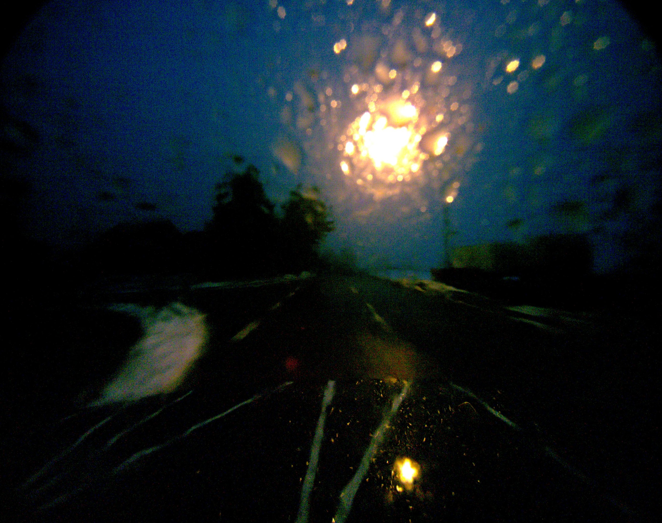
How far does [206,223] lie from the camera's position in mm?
26037

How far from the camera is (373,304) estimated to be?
28.0ft

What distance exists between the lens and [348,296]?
10819 mm

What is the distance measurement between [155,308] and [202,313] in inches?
140

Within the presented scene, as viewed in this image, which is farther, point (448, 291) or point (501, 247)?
point (501, 247)

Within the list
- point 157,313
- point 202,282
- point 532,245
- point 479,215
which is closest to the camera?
point 479,215

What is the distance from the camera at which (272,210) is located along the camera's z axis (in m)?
27.3

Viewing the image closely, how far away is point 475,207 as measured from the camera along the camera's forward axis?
139 centimetres

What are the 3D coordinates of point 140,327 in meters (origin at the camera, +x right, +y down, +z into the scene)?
(-5.43, 1.79, 6.57)

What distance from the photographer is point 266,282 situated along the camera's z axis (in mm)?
21759

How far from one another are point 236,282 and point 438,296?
17.4 m

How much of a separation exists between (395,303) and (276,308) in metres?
4.39

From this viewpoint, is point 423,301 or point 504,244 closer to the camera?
point 423,301

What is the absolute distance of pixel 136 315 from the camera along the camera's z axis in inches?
314

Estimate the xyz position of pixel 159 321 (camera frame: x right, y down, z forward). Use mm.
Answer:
(-5114, 1693, 6866)

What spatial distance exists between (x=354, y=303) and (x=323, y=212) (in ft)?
125

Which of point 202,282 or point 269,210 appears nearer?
point 202,282

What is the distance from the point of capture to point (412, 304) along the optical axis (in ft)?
27.6

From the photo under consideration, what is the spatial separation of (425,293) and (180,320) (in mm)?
10007

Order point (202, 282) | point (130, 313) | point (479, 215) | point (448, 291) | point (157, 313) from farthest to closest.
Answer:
point (202, 282)
point (448, 291)
point (130, 313)
point (157, 313)
point (479, 215)

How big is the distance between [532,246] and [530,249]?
25cm

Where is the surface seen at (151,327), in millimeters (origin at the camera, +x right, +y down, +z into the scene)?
(-5112, 1776, 6573)

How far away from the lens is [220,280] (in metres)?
21.4
